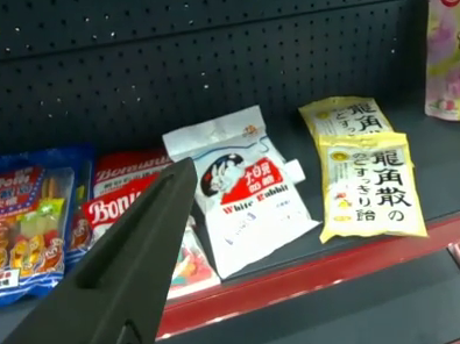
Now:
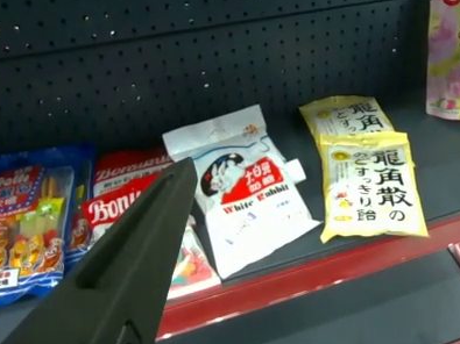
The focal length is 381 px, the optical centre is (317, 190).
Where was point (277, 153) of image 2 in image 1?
[277, 154]
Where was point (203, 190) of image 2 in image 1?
[203, 190]
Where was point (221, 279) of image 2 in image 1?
[221, 279]
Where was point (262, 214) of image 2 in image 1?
[262, 214]
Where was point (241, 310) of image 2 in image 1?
[241, 310]
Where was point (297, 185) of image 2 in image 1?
[296, 185]
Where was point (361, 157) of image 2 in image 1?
[360, 158]
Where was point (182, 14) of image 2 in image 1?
[182, 15]
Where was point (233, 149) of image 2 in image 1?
[233, 149]
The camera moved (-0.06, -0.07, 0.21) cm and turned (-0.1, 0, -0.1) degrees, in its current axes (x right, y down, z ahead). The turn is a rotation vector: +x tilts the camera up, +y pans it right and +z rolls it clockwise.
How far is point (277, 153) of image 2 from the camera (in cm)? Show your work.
Match in image 1: (277, 154)
Lens distortion: small
Without the rotation = (277, 154) rotated by (0.1, 0, 0.1) degrees = (277, 153)
Disparity in x = 277 − 277 = 0 px, too small to triangulate
Depth by eye ≈ 52.0 cm
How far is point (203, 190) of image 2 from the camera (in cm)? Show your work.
Match in image 1: (203, 190)
Lens distortion: small
Without the rotation = (203, 190) rotated by (0.1, 0, 0.1) degrees = (203, 189)
Disparity in y = 189 − 190 = -1 px, too small to triangulate
Depth by eye ≈ 47.2 cm
